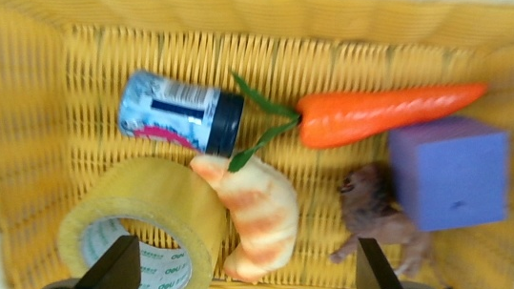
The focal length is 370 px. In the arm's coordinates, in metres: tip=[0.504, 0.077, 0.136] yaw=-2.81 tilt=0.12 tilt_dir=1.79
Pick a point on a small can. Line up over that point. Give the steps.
Small can: pixel (195, 117)
Going straight down, the gripper lands at: (262, 147)
Gap right in the image ≈ -0.043 m
Gap up in the image ≈ 0.036 m
Image right, in the arm's axes = (cos(yaw), sin(yaw)) = (cos(-2.81), sin(-2.81)) = (-0.946, -0.326)
Image up, in the arm's axes = (-sin(yaw), cos(yaw)) = (0.326, -0.946)
Move = gap right × image right + gap up × image up = -0.043 × (-0.946, -0.326) + 0.036 × (0.326, -0.946) = (0.052, -0.020) m
Target = tip + move = (0.504, 0.077) + (0.052, -0.020) = (0.556, 0.057) m
Distance to move = √(0.052² + (-0.020)²) = 0.056 m
Lined up to begin with (within 0.02 m)? 0.056 ≥ 0.02, so no
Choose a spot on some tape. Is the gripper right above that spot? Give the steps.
Tape: pixel (157, 192)
Going straight down, the gripper lands at: (262, 147)
Gap right in the image ≈ -0.070 m
Gap up in the image ≈ -0.014 m
Image right, in the arm's axes = (cos(yaw), sin(yaw)) = (cos(-2.81), sin(-2.81)) = (-0.946, -0.326)
Image up, in the arm's axes = (-sin(yaw), cos(yaw)) = (0.326, -0.946)
Move = gap right × image right + gap up × image up = -0.070 × (-0.946, -0.326) + (-0.014) × (0.326, -0.946) = (0.062, 0.036) m
Target = tip + move = (0.504, 0.077) + (0.062, 0.036) = (0.566, 0.113) m
Distance to move = √(0.062² + 0.036²) = 0.072 m
Lined up (within 0.02 m)? 0.072 ≥ 0.02, so no
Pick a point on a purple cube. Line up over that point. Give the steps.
Purple cube: pixel (450, 160)
Going straight down, the gripper lands at: (262, 147)
Gap right in the image ≈ 0.124 m
Gap up in the image ≈ 0.009 m, after correcting for the viewing angle (in raw pixels, the point is below the landing spot)
Image right, in the arm's axes = (cos(yaw), sin(yaw)) = (cos(-2.81), sin(-2.81)) = (-0.946, -0.326)
Image up, in the arm's axes = (-sin(yaw), cos(yaw)) = (0.326, -0.946)
Move = gap right × image right + gap up × image up = 0.124 × (-0.946, -0.326) + 0.009 × (0.326, -0.946) = (-0.114, -0.049) m
Target = tip + move = (0.504, 0.077) + (-0.114, -0.049) = (0.390, 0.028) m
Distance to move = √((-0.114)² + (-0.049)²) = 0.124 m
Lined up to begin with (within 0.02 m)? 0.124 ≥ 0.02, so no
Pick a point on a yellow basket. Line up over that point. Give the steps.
Yellow basket: pixel (60, 36)
Going straight down, the gripper lands at: (262, 147)
Gap right in the image ≈ -0.149 m
Gap up in the image ≈ 0.089 m
Image right, in the arm's axes = (cos(yaw), sin(yaw)) = (cos(-2.81), sin(-2.81)) = (-0.946, -0.326)
Image up, in the arm's axes = (-sin(yaw), cos(yaw)) = (0.326, -0.946)
Move = gap right × image right + gap up × image up = -0.149 × (-0.946, -0.326) + 0.089 × (0.326, -0.946) = (0.170, -0.036) m
Target = tip + move = (0.504, 0.077) + (0.170, -0.036) = (0.674, 0.041) m
Distance to move = √(0.170² + (-0.036)²) = 0.174 m
Lined up to begin with (within 0.02 m)? 0.174 ≥ 0.02, so no
